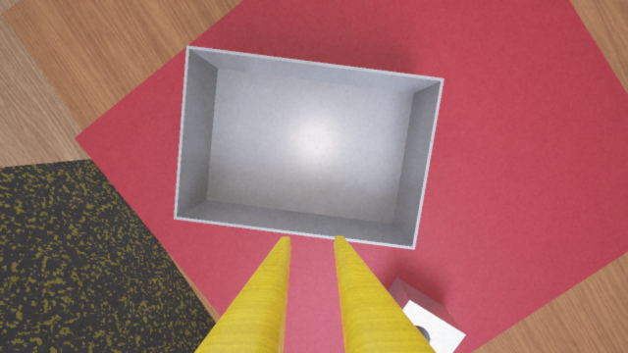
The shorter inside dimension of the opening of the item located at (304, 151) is 12.4 cm.
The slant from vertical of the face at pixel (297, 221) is 0°.
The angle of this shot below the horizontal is 83°.
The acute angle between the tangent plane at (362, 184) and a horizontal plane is 0°.
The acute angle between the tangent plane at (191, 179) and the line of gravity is 0°.
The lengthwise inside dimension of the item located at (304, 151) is 18.1 cm.
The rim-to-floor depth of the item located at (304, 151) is 6.5 cm.
